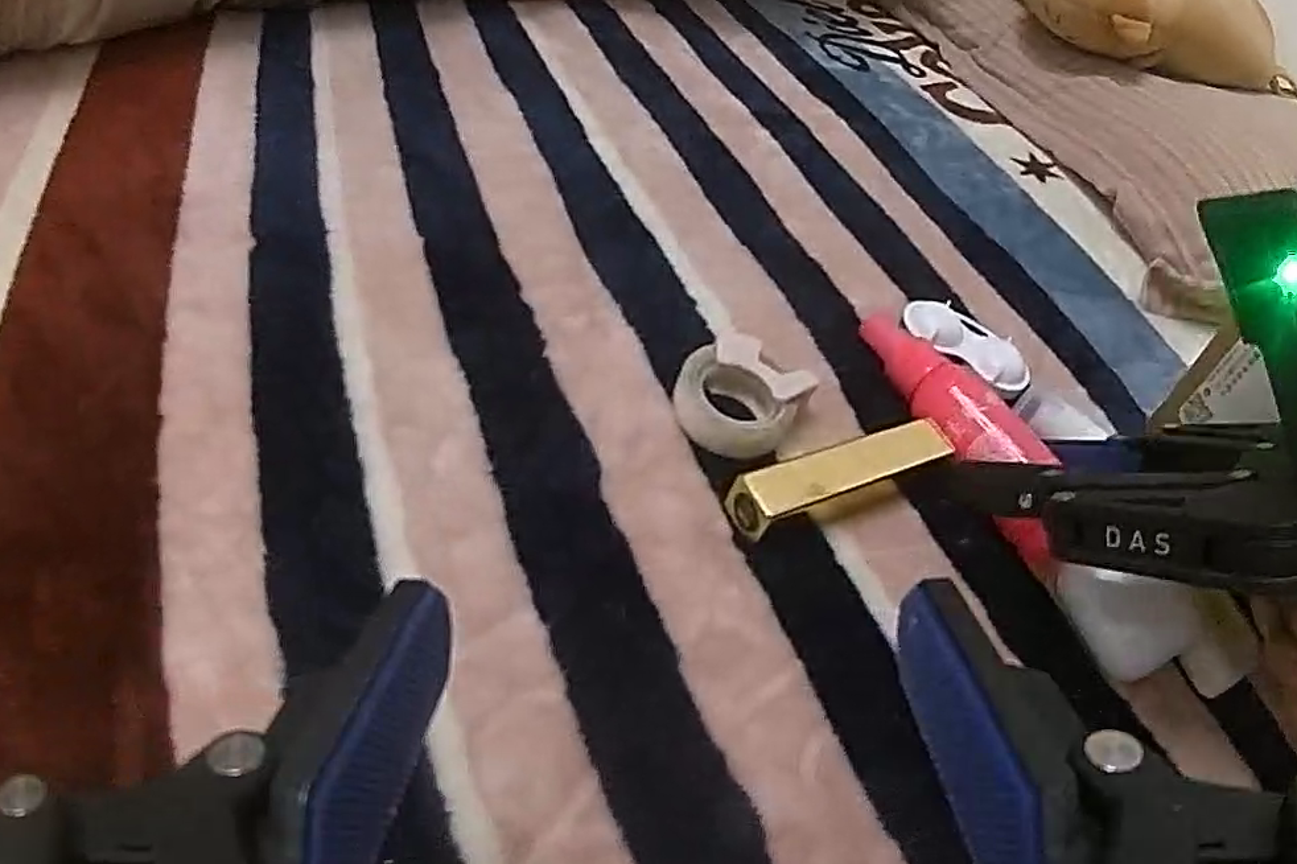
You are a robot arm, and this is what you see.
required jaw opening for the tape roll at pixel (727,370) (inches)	1.7
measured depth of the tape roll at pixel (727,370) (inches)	10.9
